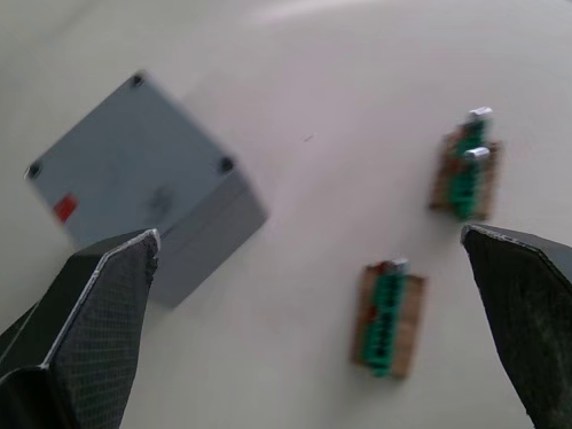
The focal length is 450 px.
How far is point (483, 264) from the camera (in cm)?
9.4
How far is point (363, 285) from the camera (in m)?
0.20
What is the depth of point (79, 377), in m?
0.06
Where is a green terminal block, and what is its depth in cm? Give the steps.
Pixel: (379, 341)
Edge pixels: (374, 373), (393, 262)
Apparent size = √((393 − 374)² + (373 − 262)²) = 113 px
Actual size ≈ 4.7 cm
Distance = focal length × actual size / apparent size = 450 × 4.7 / 113 = 18.7 cm
